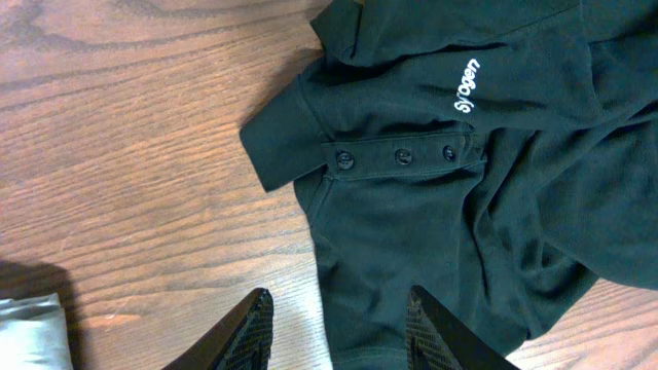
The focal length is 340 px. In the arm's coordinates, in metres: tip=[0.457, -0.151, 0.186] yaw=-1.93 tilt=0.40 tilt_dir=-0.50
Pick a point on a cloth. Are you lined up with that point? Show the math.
Cloth: pixel (33, 320)
Where the gripper would land: (317, 213)
Gap right in the picture ≈ -0.209 m
Gap up in the picture ≈ -0.075 m
Picture right, in the arm's axes = (cos(yaw), sin(yaw)) = (cos(-1.93), sin(-1.93)) = (-0.352, -0.936)
Picture up, in the arm's axes = (-sin(yaw), cos(yaw)) = (0.936, -0.352)
Move = gap right × picture right + gap up × picture up = -0.209 × (-0.352, -0.936) + (-0.075) × (0.936, -0.352) = (0.003, 0.222) m
New position = tip + move = (0.457, -0.151) + (0.003, 0.222) = (0.460, 0.071) m
Length of the move = √(0.003² + 0.222²) = 0.222 m
Lined up (within 0.02 m)? 0.222 ≥ 0.02, so no
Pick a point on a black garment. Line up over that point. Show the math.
Black garment: pixel (460, 137)
Where the gripper would land: (317, 213)
Gap right in the picture ≈ 0.109 m
Gap up in the picture ≈ 0.062 m
Picture right, in the arm's axes = (cos(yaw), sin(yaw)) = (cos(-1.93), sin(-1.93)) = (-0.352, -0.936)
Picture up, in the arm's axes = (-sin(yaw), cos(yaw)) = (0.936, -0.352)
Move = gap right × picture right + gap up × picture up = 0.109 × (-0.352, -0.936) + 0.062 × (0.936, -0.352) = (0.020, -0.124) m
New position = tip + move = (0.457, -0.151) + (0.020, -0.124) = (0.477, -0.275) m
Length of the move = √(0.020² + (-0.124)²) = 0.126 m
Lined up before the move (within 0.02 m)? 0.126 ≥ 0.02, so no
